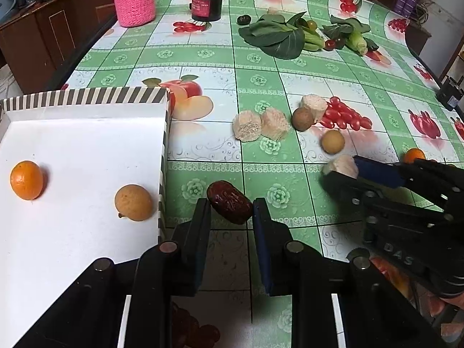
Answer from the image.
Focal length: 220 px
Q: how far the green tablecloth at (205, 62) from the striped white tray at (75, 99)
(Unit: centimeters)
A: I'd say 17.0 cm.
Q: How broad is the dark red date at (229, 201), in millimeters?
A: Approximately 17 mm.
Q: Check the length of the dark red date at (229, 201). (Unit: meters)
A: It measures roughly 0.028 m.
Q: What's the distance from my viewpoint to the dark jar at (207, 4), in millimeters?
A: Estimated at 337 mm.
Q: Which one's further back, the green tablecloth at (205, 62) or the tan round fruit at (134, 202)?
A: Farther: the green tablecloth
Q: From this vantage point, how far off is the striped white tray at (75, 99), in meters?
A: Somewhere near 0.180 m.
